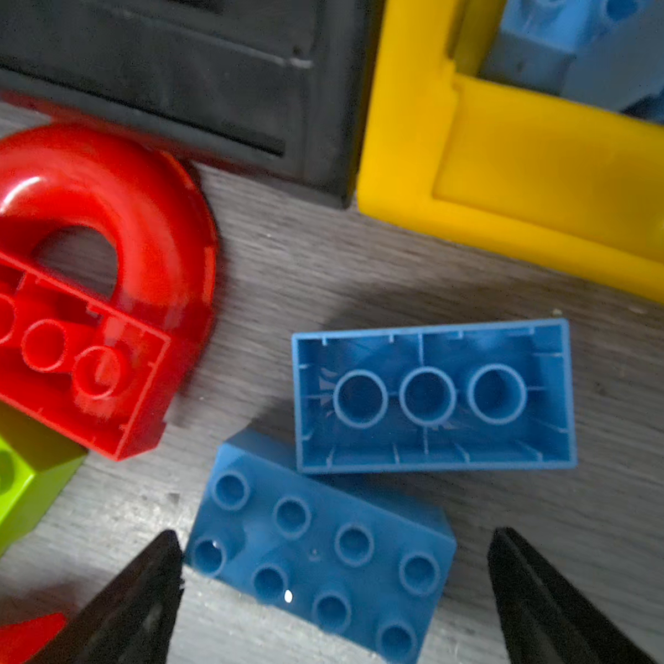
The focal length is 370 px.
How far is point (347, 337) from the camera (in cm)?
8.8
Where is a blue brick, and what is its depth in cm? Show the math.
Pixel: (335, 549)
Edges: (203, 496), (440, 595)
Apparent size = √((440 − 203)² + (595 − 496)²) = 257 px
True size ≈ 6.1 cm
Depth = focal length × true size / apparent size = 370 × 6.1 / 257 = 8.8 cm
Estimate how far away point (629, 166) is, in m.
0.066
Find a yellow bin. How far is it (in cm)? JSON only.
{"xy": [530, 176], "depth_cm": 6.9}
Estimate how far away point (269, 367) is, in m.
0.113
